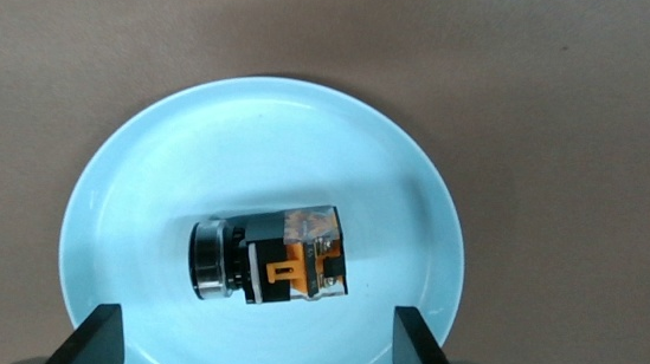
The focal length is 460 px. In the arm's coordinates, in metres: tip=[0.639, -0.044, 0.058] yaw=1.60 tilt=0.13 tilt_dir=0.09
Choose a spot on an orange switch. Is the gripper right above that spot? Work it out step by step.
Orange switch: pixel (272, 255)
Spot straight below the gripper: (261, 293)
Error right in the image: about 0.005 m
Error up in the image: about 0.016 m
Image right, in the arm's axes = (cos(yaw), sin(yaw)) = (cos(1.60), sin(1.60)) = (-0.029, 1.000)
Image up, in the arm's axes = (-sin(yaw), cos(yaw)) = (-1.000, -0.029)
Move = error right * image right + error up * image up = 0.005 * (-0.029, 1.000) + 0.016 * (-1.000, -0.029) = (-0.016, 0.005) m
New position = tip + move = (0.639, -0.044) + (-0.016, 0.005) = (0.623, -0.039) m
Distance to move = sqrt((-0.016)^2 + 0.005^2) = 0.017 m
Lined up (within 0.02 m)? 0.017 < 0.02, so yes
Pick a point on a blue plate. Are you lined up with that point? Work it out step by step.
Blue plate: pixel (141, 176)
Spot straight below the gripper: (261, 293)
Error right in the image: about -0.055 m
Error up in the image: about 0.044 m
Image right, in the arm's axes = (cos(yaw), sin(yaw)) = (cos(1.60), sin(1.60)) = (-0.029, 1.000)
Image up, in the arm's axes = (-sin(yaw), cos(yaw)) = (-1.000, -0.029)
Move = error right * image right + error up * image up = -0.055 * (-0.029, 1.000) + 0.044 * (-1.000, -0.029) = (-0.042, -0.056) m
New position = tip + move = (0.639, -0.044) + (-0.042, -0.056) = (0.597, -0.100) m
Distance to move = sqrt((-0.042)^2 + (-0.056)^2) = 0.070 m
Lined up (within 0.02 m)? 0.070 >= 0.02, so no
